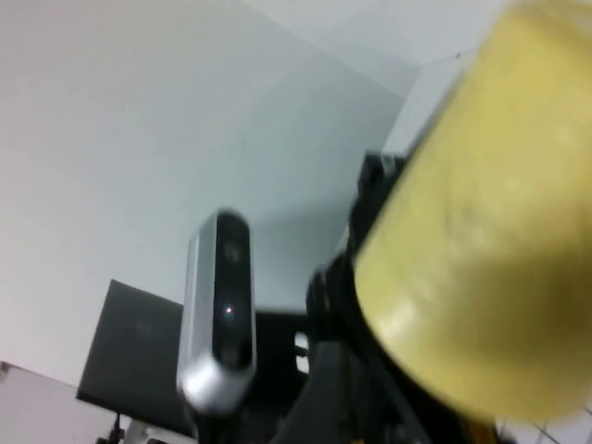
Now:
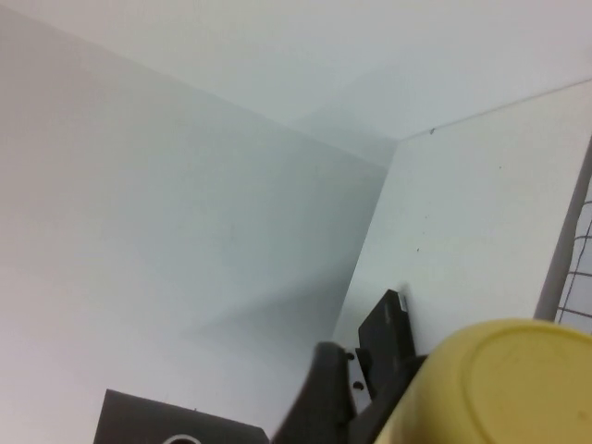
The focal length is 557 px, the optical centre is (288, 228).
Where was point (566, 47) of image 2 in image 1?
out of view
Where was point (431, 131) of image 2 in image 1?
[457, 56]
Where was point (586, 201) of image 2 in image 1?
out of view
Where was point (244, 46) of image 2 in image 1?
out of view
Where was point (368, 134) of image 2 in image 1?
[391, 56]
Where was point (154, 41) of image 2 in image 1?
out of view
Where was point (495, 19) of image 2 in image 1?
out of view
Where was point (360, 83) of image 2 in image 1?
out of view
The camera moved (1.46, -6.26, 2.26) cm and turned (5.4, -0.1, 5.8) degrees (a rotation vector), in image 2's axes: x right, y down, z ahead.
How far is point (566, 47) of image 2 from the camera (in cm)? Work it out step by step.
Same point in image 1: out of view, so can't triangulate
Depth ≈ 63.4 cm
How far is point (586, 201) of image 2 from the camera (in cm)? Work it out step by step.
Same point in image 1: out of view, so can't triangulate
Depth ≈ 61.1 cm
